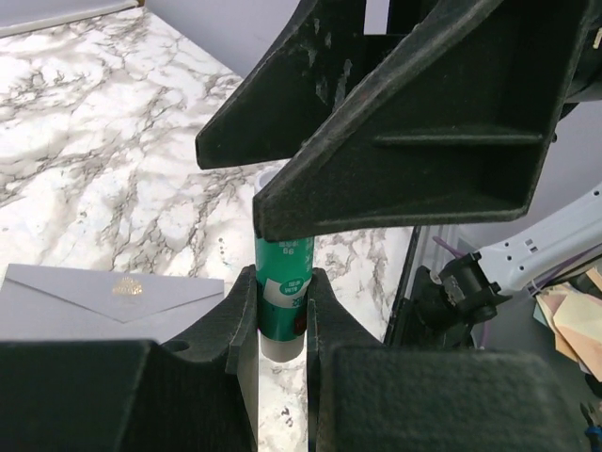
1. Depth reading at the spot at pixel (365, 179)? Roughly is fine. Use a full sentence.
Relative to the camera, the spot at pixel (365, 179) sits at a depth of 96 mm.
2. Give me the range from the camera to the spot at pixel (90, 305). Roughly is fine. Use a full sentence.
The z-distance from the camera to the spot at pixel (90, 305) is 379 mm.
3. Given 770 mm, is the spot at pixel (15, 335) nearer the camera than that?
Yes.
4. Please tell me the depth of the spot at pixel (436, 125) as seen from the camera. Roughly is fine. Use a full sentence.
The camera's distance to the spot at pixel (436, 125) comes out to 99 mm.
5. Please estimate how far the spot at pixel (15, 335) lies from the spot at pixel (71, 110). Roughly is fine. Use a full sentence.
The distance from the spot at pixel (15, 335) to the spot at pixel (71, 110) is 325 mm.
